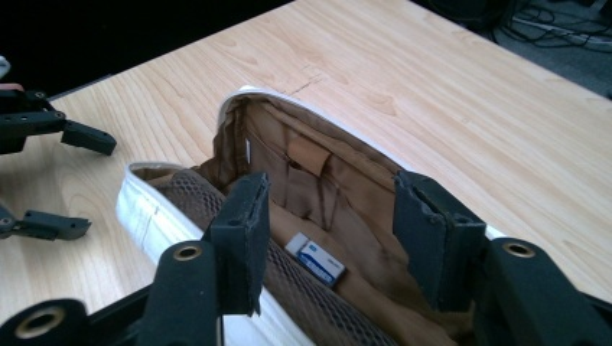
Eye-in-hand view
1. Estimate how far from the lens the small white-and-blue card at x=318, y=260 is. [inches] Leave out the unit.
8.7
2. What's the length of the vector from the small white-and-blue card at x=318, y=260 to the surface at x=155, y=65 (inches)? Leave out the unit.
12.3
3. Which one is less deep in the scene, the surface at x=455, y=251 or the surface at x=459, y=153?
surface at x=455, y=251
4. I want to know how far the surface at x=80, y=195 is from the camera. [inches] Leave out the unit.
10.7
